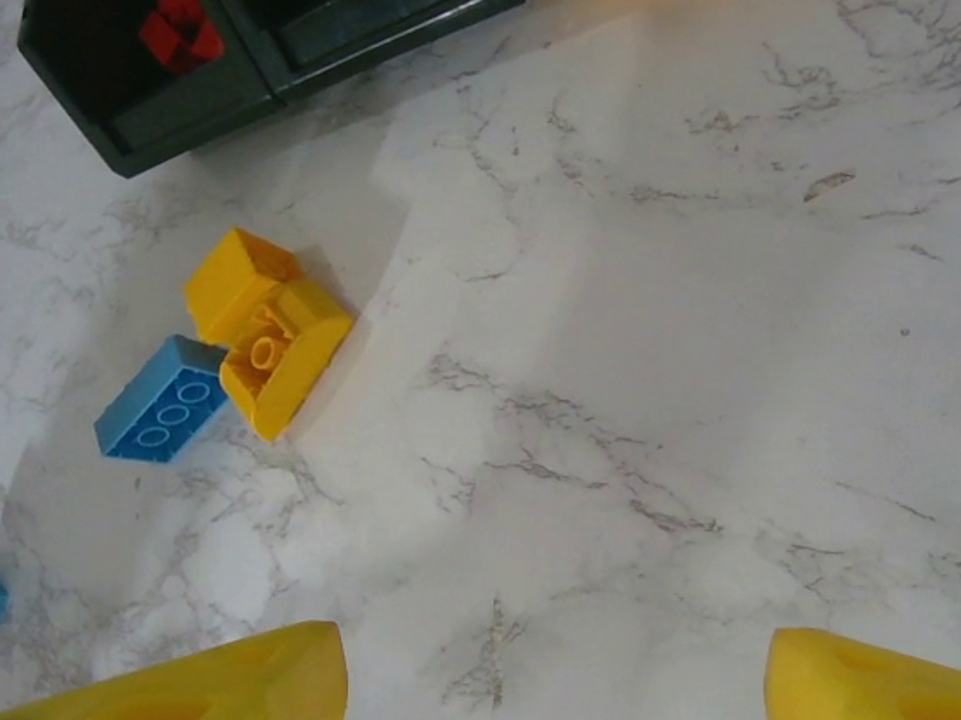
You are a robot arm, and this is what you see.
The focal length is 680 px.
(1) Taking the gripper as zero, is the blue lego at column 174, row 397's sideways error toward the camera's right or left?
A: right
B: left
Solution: B: left
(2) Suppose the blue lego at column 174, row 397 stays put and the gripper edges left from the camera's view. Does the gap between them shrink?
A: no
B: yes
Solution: B: yes
